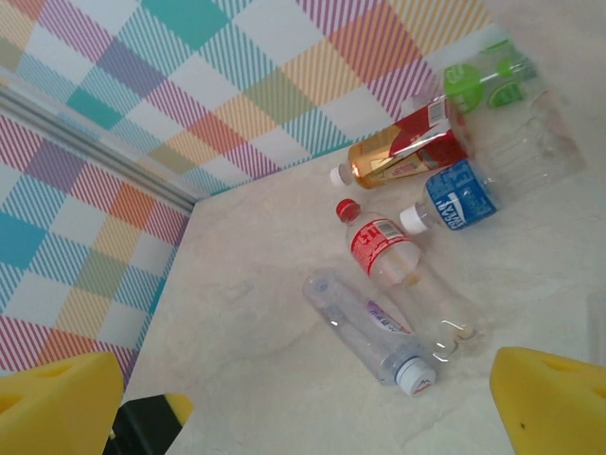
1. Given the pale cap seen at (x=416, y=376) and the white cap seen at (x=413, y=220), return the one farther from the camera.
That would be the white cap.
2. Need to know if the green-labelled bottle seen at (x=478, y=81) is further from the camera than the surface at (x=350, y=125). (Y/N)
N
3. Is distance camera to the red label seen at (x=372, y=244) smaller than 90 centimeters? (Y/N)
Y
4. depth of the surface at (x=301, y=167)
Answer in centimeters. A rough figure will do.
Close to 68 centimeters.
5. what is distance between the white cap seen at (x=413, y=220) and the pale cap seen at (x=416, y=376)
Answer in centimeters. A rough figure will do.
It's about 16 centimeters.
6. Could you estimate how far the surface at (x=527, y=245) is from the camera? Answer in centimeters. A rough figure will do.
The depth is 35 centimeters.
